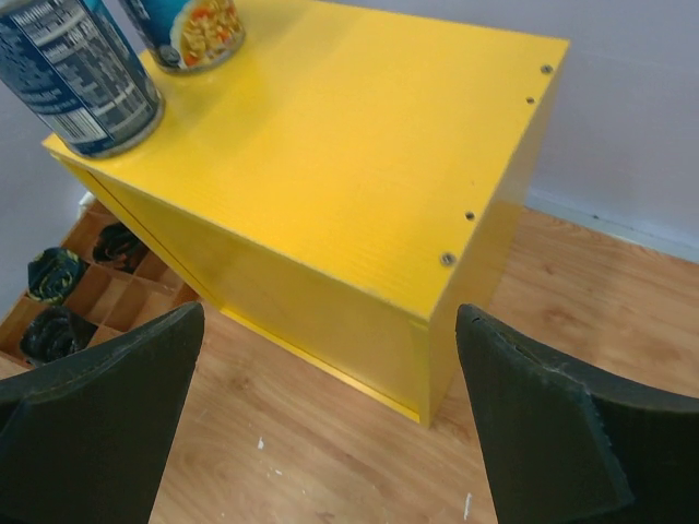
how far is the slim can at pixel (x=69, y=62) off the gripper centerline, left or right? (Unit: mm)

left 166 millimeters

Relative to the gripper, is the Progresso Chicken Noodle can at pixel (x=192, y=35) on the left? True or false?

true

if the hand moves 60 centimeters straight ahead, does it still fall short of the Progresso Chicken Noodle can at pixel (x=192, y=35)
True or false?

false

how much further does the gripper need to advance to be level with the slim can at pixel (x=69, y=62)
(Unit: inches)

7.1 inches

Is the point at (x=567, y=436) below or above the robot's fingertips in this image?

below

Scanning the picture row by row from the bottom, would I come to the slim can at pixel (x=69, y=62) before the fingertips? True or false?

false

